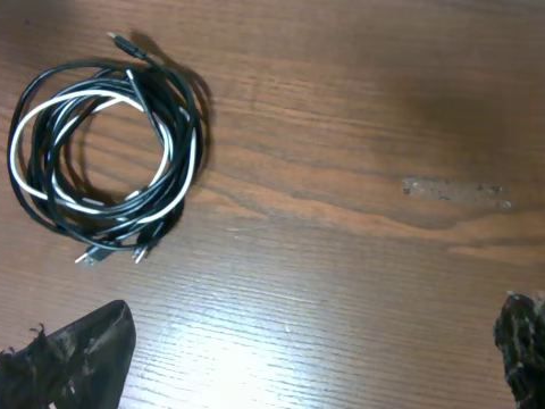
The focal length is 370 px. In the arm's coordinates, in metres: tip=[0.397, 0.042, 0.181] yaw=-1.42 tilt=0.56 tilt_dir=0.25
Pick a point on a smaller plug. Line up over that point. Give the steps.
Smaller plug: pixel (95, 255)
Where the gripper would land: (323, 280)
Offset right in the image: about -0.178 m
Offset up in the image: about 0.017 m
Image right, in the arm's axes = (cos(yaw), sin(yaw)) = (cos(-1.42), sin(-1.42)) = (0.150, -0.989)
Image up, in the arm's axes = (-sin(yaw), cos(yaw)) = (0.989, 0.150)
Move = offset right * image right + offset up * image up = -0.178 * (0.150, -0.989) + 0.017 * (0.989, 0.150) = (-0.010, 0.179) m
New position = tip + move = (0.397, 0.042) + (-0.010, 0.179) = (0.387, 0.221) m
Distance to move = sqrt((-0.010)^2 + 0.179^2) = 0.179 m
Lined up before the move (within 0.02 m)? 0.179 >= 0.02, so no
